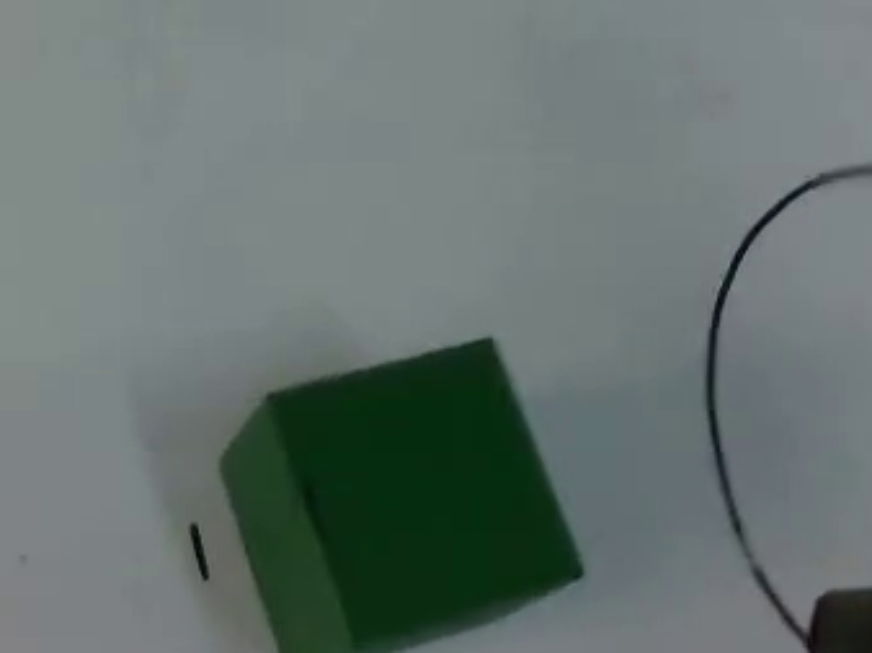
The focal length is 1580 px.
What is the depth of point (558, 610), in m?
0.345
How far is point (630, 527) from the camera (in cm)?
35.8
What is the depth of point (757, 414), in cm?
38.0
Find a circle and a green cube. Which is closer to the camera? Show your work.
Circle: pixel (713, 403), depth ≈ 37.8 cm
Green cube: pixel (403, 507), depth ≈ 29.2 cm
Depths: 29.2 < 37.8
Closer: green cube
